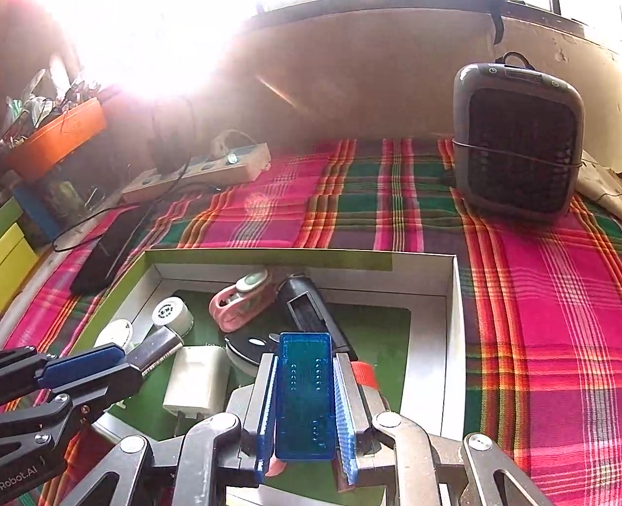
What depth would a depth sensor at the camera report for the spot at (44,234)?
approximately 0.449 m
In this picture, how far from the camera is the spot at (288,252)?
approximately 0.193 m
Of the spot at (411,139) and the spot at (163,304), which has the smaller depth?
the spot at (163,304)
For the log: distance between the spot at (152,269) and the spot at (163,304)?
approximately 0.060 m
